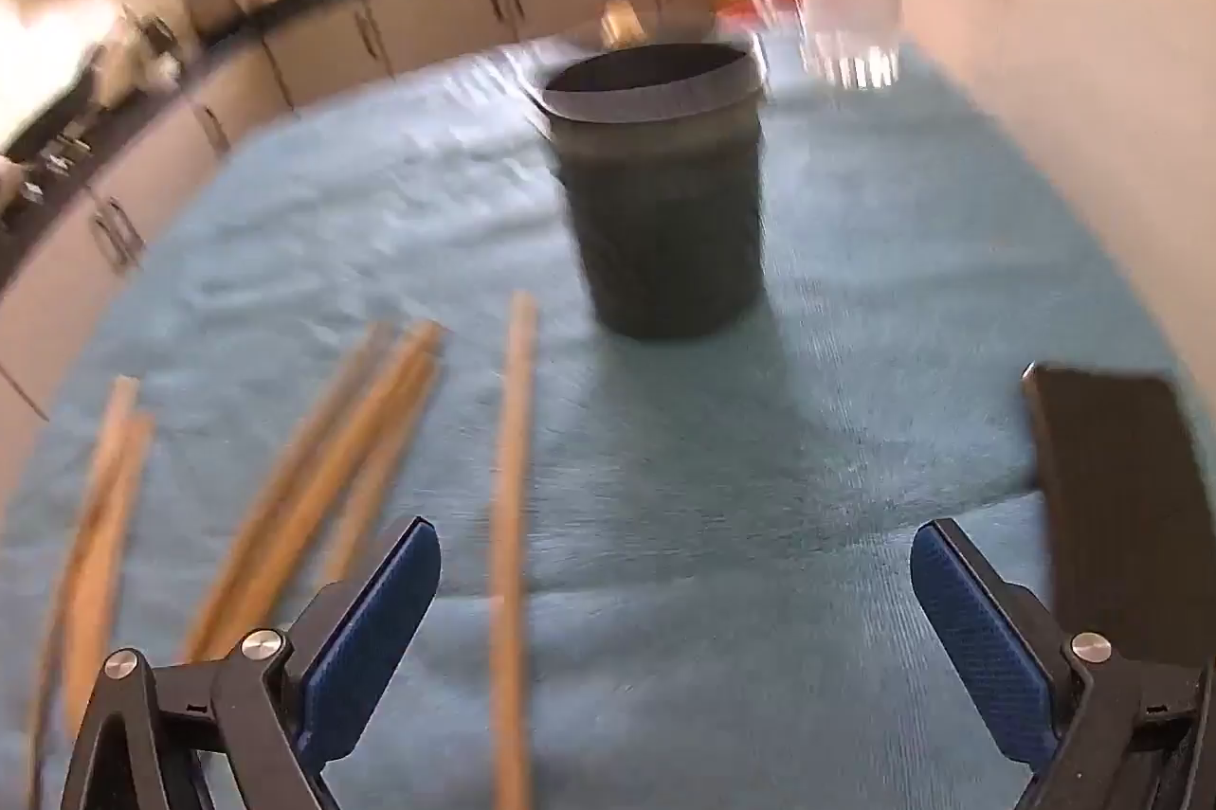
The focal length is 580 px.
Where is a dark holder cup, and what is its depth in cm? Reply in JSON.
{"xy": [657, 125], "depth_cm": 15.9}
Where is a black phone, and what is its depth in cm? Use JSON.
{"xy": [1136, 557], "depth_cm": 13.1}
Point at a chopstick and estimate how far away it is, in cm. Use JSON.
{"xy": [509, 732], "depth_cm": 12.9}
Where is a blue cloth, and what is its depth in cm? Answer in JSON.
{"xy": [762, 741], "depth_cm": 12.6}
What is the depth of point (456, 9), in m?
1.198
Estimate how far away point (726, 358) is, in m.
0.219
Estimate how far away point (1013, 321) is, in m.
0.217
